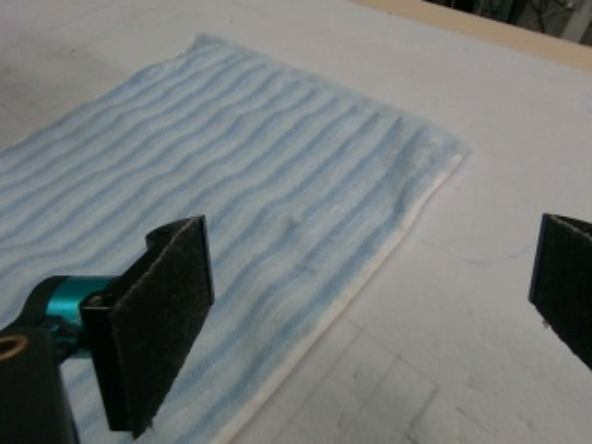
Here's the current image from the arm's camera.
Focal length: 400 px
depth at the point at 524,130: 24.6cm
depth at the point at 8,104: 33.0cm
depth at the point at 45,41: 39.3cm
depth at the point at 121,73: 34.4cm
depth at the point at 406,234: 20.9cm
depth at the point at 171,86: 32.3cm
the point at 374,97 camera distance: 28.6cm
